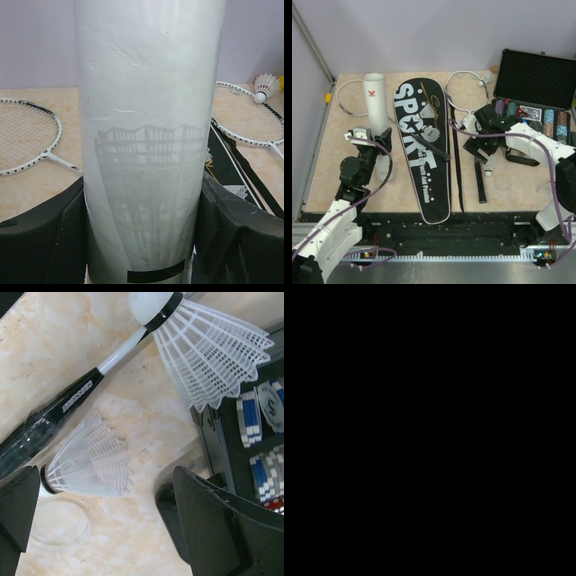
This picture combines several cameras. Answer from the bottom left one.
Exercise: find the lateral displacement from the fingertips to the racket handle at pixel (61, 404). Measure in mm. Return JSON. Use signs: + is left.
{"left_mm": 29}
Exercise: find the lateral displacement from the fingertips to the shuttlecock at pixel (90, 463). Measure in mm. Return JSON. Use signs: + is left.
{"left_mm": 14}
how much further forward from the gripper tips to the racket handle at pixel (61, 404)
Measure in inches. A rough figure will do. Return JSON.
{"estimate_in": 2}
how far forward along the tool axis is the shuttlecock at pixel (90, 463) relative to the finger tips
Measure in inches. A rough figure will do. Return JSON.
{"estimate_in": 2}
